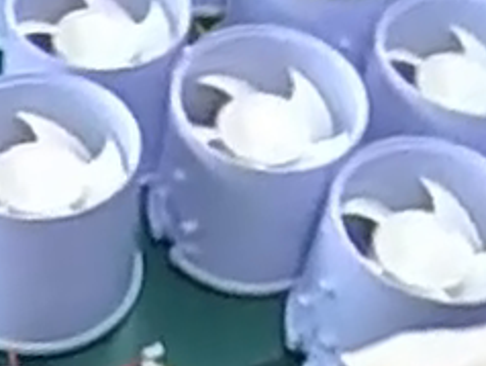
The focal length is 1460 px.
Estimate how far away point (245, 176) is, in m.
0.374
